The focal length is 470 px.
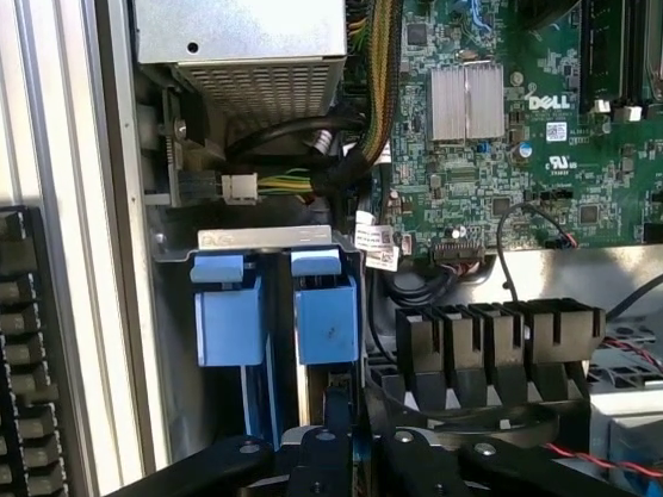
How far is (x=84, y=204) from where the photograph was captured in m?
0.306

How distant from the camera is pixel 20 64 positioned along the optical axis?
294 mm

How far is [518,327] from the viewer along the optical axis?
234mm

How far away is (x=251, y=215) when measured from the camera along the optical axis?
0.222m

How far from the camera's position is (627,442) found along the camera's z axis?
222mm

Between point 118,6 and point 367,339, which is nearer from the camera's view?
point 118,6

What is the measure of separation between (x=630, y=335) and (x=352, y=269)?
0.242m

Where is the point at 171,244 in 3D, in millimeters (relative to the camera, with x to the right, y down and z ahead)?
(-55, -1, 158)

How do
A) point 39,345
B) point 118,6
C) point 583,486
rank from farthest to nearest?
point 39,345
point 118,6
point 583,486

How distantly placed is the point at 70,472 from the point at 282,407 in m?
0.197

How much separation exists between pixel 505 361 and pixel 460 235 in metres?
0.094

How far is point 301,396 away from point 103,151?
0.226m

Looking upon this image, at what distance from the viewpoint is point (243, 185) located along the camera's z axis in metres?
0.207

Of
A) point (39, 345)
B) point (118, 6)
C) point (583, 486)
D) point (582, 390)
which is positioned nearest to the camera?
point (583, 486)

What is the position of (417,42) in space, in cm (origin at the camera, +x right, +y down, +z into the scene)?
(5.2, -12.5, 28.6)

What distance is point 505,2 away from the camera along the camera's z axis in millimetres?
289

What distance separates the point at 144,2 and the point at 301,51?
48 mm

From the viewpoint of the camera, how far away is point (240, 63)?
0.468ft

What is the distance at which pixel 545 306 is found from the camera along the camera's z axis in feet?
0.815

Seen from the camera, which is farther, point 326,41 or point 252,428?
point 252,428

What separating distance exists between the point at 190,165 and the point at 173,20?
0.057 metres

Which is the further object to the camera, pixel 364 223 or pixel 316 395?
pixel 364 223

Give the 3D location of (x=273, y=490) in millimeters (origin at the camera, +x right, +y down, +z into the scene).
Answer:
(-12, 51, 97)
